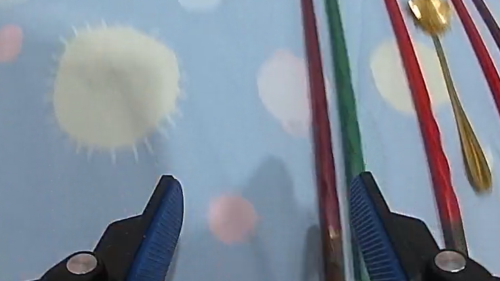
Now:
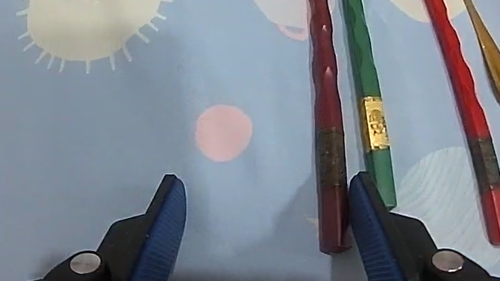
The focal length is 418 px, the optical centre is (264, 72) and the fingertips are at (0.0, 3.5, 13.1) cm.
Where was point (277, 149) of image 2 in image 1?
[278, 236]
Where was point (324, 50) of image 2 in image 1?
[322, 147]
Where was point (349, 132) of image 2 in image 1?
[340, 222]
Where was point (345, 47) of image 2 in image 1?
[340, 144]
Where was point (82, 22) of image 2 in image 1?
[105, 110]
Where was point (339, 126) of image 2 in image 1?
[332, 217]
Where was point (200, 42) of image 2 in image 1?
[212, 137]
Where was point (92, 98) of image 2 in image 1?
[116, 185]
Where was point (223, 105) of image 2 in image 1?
[233, 196]
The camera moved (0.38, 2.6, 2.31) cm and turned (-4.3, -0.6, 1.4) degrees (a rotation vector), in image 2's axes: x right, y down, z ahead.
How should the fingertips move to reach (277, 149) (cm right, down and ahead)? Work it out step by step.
In image 1: (278, 236)
Lens distortion: too large to triangulate
Depth by eye ≈ 13.5 cm
Right of the camera = (x - centre x) · depth / focal length = (277 - 264) · 13.5 / 418 = 0.4 cm
Down from the camera = (y - centre y) · depth / focal length = (149 - 72) · 13.5 / 418 = 2.5 cm
Offset = (right, down, depth) - fingertips = (0.4, 2.5, 13.5) - (0.0, 3.5, 13.1) = (0.4, -1.0, 0.4) cm
If I closed now, would that point be between the fingertips? maybe
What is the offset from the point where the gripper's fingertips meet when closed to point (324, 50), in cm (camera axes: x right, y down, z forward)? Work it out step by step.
In image 1: (322, 147)
Lens distortion: small
Corrected for the turn = (322, 147) rotated by (4.3, 0.6, -1.4) degrees = (327, 114)
Disparity in y = 114 - 50 = 64 px
Pixels from centre = 114 - 72 = 42 px
Depth = (focal length · move down - pixels from centre · move ahead) / disparity = (418 · 2.6 - 42 · 2.31) / 64 = (1086.8 - 97.02) / 64 = 989.78 / 64 = 15.5 cm
Right of the camera = (x - centre x) · depth / focal length = (324 - 264) · 15.5 / 418 = 2.2 cm
Down from the camera = (y - centre y) · depth / focal length = (50 - 72) · 15.5 / 418 = -0.8 cm
Offset = (right, down, depth) - fingertips = (2.2, -0.8, 15.5) - (0.0, 3.5, 13.1) = (2.2, -4.3, 2.4) cm
If I closed now, would that point be between the fingertips? no
